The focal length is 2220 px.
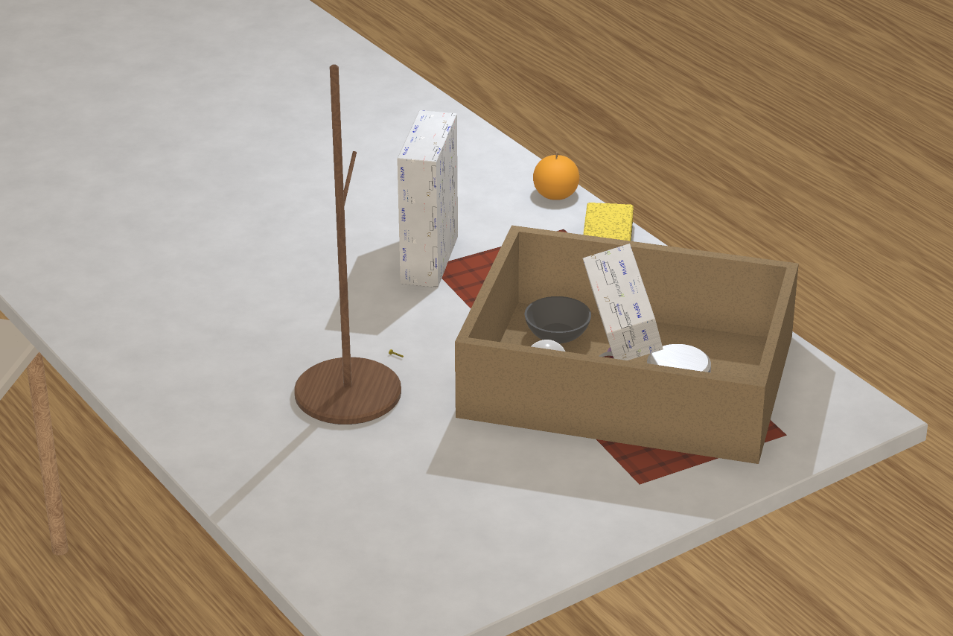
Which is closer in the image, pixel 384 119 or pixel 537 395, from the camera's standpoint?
pixel 537 395

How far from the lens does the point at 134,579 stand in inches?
151.19

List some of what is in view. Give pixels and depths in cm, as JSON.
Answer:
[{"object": "box", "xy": [428, 198], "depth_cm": 310.2}]

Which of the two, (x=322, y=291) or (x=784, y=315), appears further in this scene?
(x=322, y=291)

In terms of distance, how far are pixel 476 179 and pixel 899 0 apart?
8.678ft

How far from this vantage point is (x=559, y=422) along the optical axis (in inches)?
113.24

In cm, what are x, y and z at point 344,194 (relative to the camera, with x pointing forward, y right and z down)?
(282.2, -16.8, -15.7)

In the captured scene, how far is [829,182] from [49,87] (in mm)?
1970

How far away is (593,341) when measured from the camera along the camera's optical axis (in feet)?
10.037

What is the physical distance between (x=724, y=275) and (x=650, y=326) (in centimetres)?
20.1

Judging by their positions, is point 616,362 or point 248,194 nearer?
point 616,362

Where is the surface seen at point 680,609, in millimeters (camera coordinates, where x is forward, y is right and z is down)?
(3769, 345, 494)

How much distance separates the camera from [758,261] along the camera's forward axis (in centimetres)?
301.2

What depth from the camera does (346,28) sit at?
388.5 cm

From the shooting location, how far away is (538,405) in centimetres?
287.0

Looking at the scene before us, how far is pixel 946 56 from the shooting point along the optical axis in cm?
549.6

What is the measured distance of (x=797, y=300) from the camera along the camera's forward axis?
4573 millimetres

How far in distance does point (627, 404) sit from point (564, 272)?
322mm
